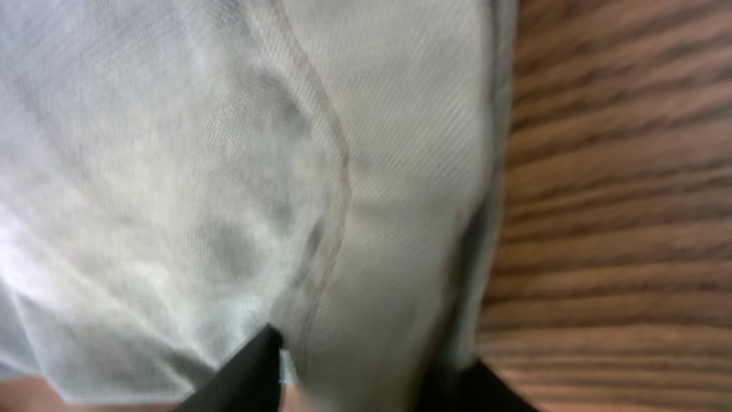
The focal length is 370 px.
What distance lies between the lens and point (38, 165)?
102mm

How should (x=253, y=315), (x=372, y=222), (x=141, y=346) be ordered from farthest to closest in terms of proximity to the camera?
(x=141, y=346) → (x=253, y=315) → (x=372, y=222)

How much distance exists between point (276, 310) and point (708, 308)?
86 millimetres

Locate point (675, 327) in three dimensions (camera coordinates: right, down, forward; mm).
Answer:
(60, 24, 71)

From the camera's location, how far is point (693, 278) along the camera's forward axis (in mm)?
63

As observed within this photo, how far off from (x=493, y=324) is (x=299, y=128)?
0.063m

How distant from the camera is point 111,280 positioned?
0.118 meters

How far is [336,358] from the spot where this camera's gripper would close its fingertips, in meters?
0.014

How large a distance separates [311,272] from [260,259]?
1.5cm

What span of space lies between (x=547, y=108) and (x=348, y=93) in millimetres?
30

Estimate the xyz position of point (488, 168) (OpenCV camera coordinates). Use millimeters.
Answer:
(20, -6, 60)

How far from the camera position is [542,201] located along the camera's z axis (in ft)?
0.211

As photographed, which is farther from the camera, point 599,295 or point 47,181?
point 47,181

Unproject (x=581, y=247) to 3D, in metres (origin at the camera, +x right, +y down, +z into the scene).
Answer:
(0.040, 0.008, 0.067)

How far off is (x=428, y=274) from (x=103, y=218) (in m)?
0.092

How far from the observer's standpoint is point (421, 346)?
76mm

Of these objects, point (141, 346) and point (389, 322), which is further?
point (141, 346)

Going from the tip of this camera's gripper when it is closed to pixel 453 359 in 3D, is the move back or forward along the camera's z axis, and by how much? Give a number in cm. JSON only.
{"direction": "back", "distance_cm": 2.2}

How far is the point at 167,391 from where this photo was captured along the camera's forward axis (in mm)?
141

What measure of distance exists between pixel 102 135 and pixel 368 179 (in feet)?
0.221

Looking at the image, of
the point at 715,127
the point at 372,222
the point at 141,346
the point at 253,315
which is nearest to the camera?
the point at 715,127

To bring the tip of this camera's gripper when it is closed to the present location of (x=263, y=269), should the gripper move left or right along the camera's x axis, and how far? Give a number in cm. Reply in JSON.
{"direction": "left", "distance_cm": 2.3}

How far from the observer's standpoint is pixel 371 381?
3.15 inches

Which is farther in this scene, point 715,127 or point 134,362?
point 134,362

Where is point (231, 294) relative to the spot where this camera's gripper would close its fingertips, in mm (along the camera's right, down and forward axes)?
(-34, -11, 3)

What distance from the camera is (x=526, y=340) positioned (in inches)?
3.42

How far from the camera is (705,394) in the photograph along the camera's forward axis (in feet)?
0.258
